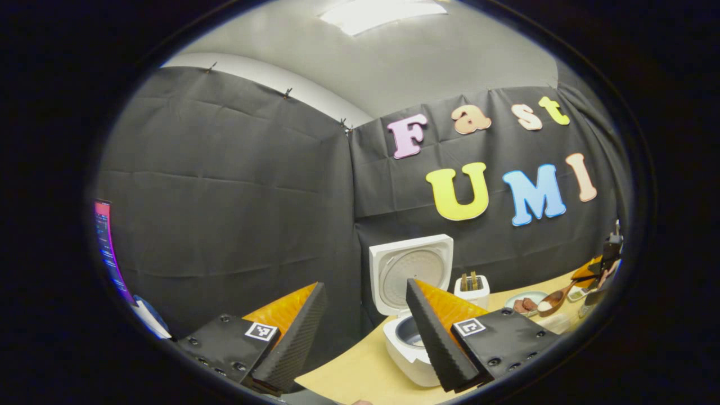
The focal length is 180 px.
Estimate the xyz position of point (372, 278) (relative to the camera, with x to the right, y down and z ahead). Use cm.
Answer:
(2.8, 21.8, 42.6)

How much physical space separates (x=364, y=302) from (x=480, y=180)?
1.115 meters

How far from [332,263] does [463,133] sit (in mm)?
1148

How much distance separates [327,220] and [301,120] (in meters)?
0.751

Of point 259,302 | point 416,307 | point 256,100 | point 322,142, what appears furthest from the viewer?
point 322,142

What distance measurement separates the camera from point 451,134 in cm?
90.1

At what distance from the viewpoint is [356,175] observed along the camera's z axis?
128.8cm

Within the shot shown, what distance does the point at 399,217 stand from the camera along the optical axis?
3.358ft

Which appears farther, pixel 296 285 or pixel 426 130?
pixel 426 130

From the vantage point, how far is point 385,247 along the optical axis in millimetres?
413

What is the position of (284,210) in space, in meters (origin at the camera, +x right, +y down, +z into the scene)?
(-0.360, 0.032, 0.785)

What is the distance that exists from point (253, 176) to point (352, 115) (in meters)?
2.460

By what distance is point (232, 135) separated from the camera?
58.5 cm

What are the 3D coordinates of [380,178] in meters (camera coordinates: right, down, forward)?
(0.126, -0.190, 1.158)

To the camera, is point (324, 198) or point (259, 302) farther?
point (324, 198)

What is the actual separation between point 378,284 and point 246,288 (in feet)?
1.710

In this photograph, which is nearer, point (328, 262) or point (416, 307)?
point (416, 307)

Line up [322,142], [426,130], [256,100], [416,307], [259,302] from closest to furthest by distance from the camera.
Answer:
[416,307]
[259,302]
[256,100]
[426,130]
[322,142]

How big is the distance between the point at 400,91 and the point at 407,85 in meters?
0.189

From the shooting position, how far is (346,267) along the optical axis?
104.1cm

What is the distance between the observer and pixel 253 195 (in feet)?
2.156

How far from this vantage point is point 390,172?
1.123 metres

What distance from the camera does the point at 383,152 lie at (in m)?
1.185
